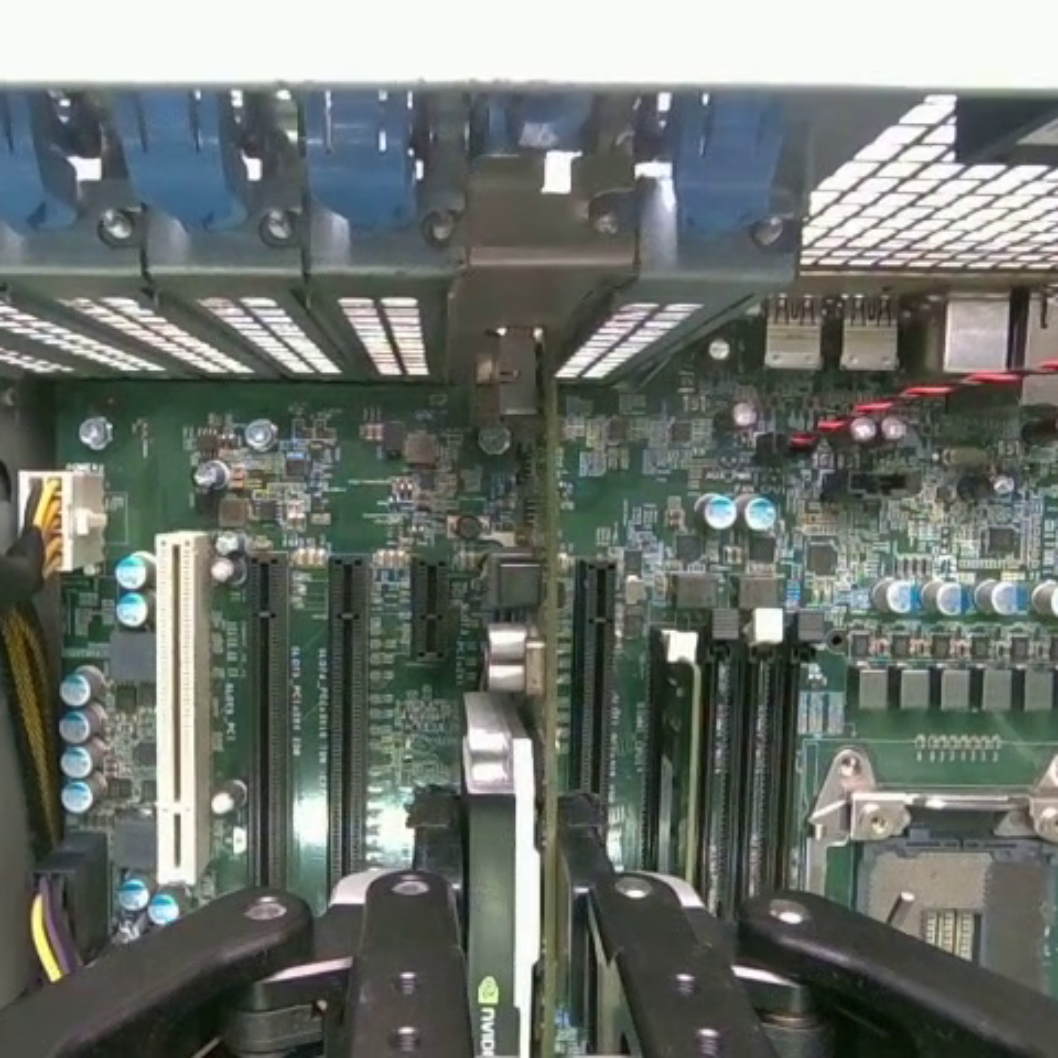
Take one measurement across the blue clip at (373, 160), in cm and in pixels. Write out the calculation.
Physical size ~ 1.2 cm
Edge pixels: (308, 162), (414, 160)
Apparent size = sqrt((414 - 308)**2 + (162 - 160)**2) = 106 px
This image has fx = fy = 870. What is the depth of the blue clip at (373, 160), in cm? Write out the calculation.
Distance from the camera = focal length * physical size / apparent size = 870 * 1.2 / 106 = 9.8 cm
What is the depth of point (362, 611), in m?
0.22
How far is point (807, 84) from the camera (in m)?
0.07
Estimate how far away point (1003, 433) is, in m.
0.22
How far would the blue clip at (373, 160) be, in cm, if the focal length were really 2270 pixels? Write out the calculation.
Distance from the camera = focal length * physical size / apparent size = 2270 * 1.2 / 106 = 25.7 cm
